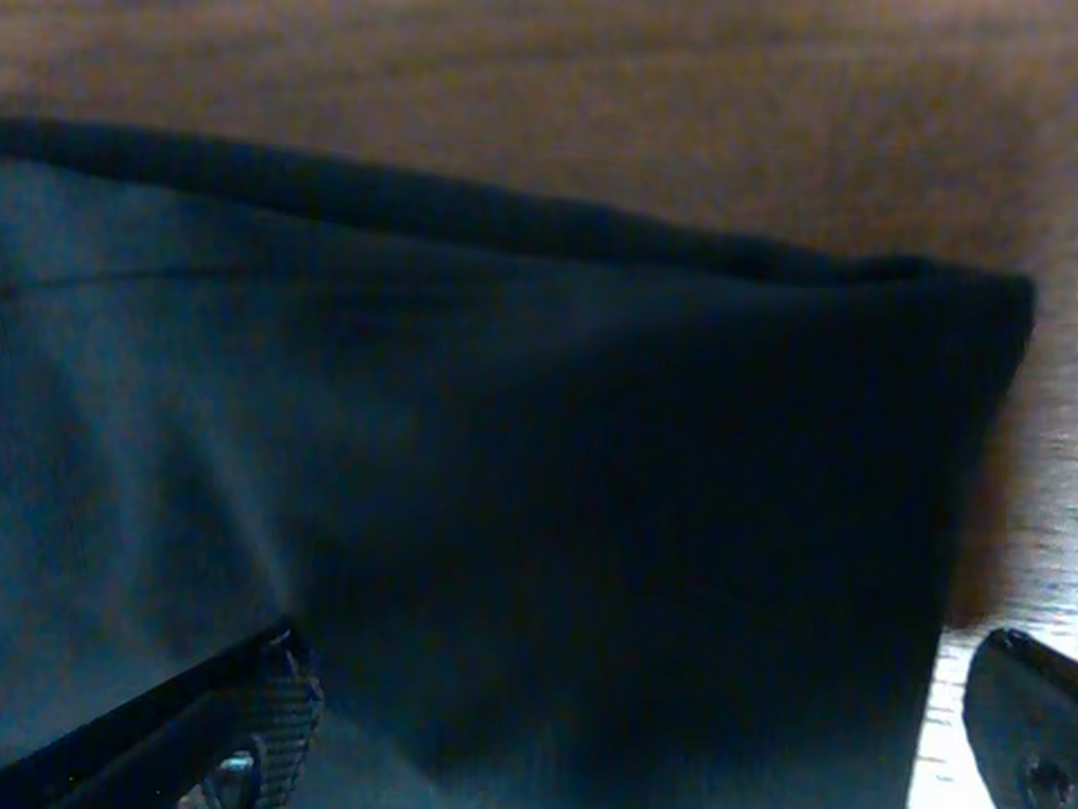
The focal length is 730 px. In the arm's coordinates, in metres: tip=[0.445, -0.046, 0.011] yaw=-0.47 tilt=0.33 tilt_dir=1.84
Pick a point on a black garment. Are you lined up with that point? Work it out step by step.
Black garment: pixel (542, 437)
Going straight down, the gripper lands at: (669, 597)
Gap right in the picture ~ -0.021 m
Gap up in the picture ~ 0.025 m
Picture right, in the arm's axes = (cos(yaw), sin(yaw)) = (cos(-0.47), sin(-0.47)) = (0.892, -0.453)
Picture up, in the arm's axes = (-sin(yaw), cos(yaw)) = (0.453, 0.892)
Move = gap right * picture right + gap up * picture up = -0.021 * (0.892, -0.453) + 0.025 * (0.453, 0.892) = (-0.007, 0.032) m
New position = tip + move = (0.445, -0.046) + (-0.007, 0.032) = (0.438, -0.014) m
Distance to move = sqrt((-0.007)**2 + 0.032**2) = 0.033 m
Lined up (within 0.02 m)? 0.033 >= 0.02, so no
